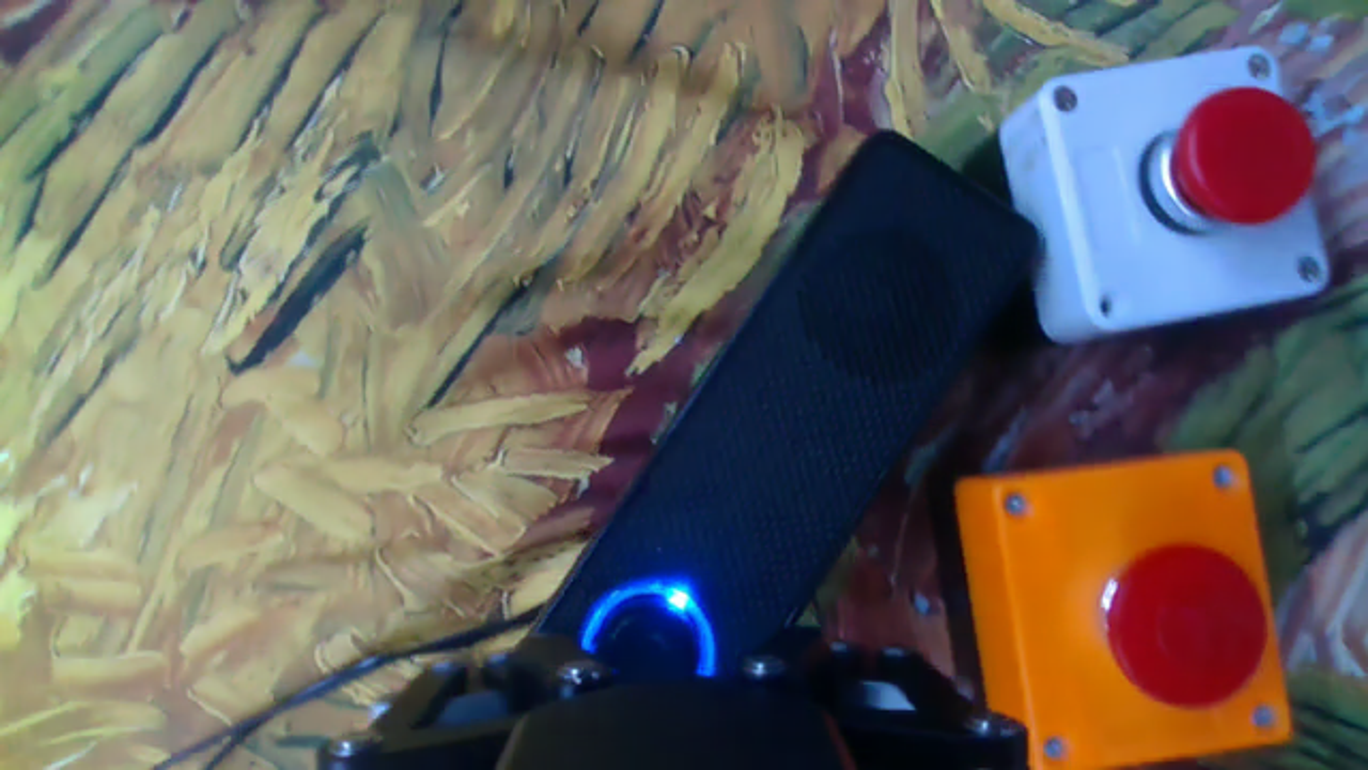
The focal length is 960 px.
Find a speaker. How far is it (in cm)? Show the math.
Position in the image: (710, 557)
Edges: (635, 667), (965, 180)
Size in pixels = sqrt((965 - 635)**2 + (667 - 180)**2) = 588 px
Physical size ~ 16.3 cm
Distance = focal length * physical size / size in pixels = 960 * 16.3 / 588 = 26.6 cm
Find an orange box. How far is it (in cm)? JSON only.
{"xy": [1114, 555], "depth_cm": 26.2}
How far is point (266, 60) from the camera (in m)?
0.322
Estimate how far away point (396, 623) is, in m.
0.309
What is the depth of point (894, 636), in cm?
32.0
